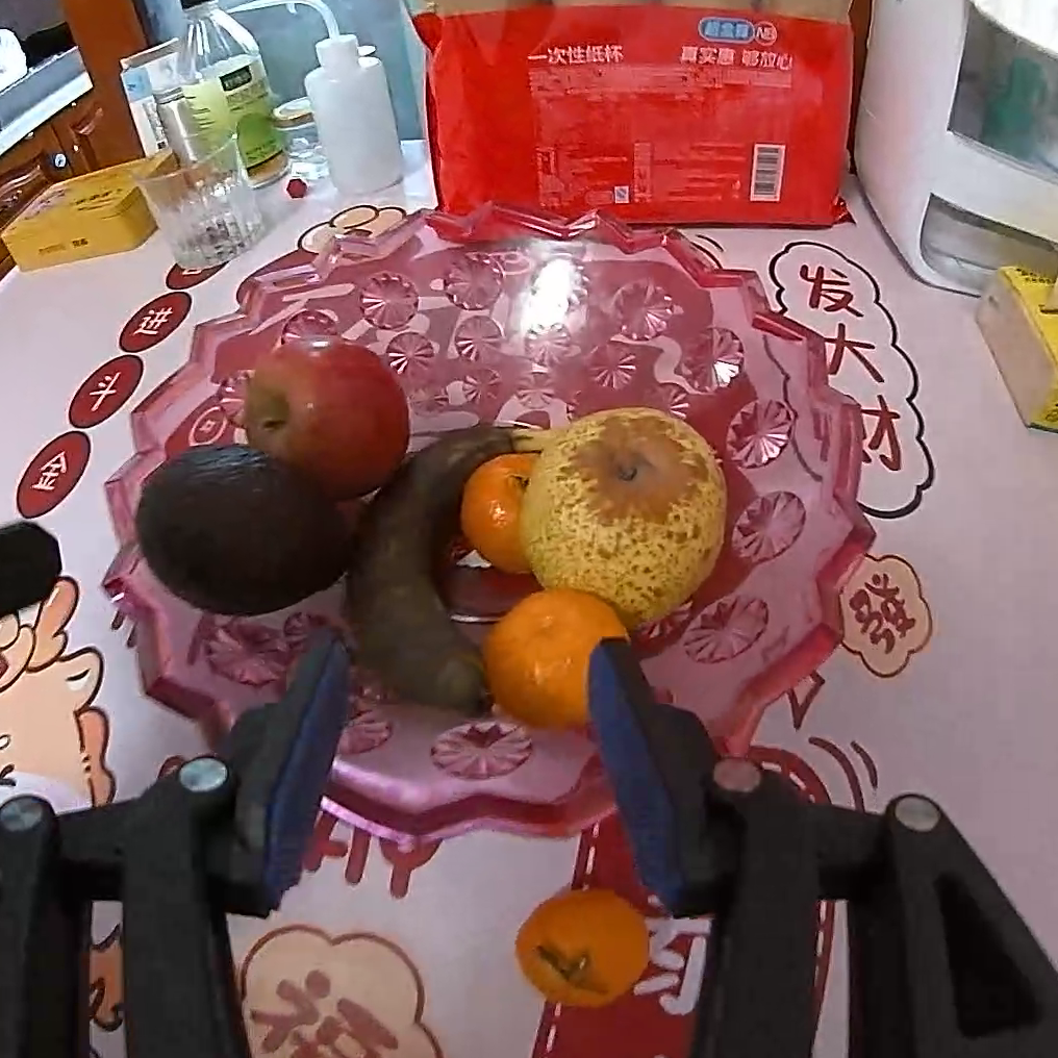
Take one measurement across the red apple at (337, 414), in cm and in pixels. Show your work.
Actual size ≈ 6.5 cm
Endpoints: (257, 363), (402, 456)
Size in pixels = sqrt((402 - 257)^2 + (456 - 363)^2) = 172 px
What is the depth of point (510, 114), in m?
0.323
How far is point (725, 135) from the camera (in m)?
0.324
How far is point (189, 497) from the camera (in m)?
0.177
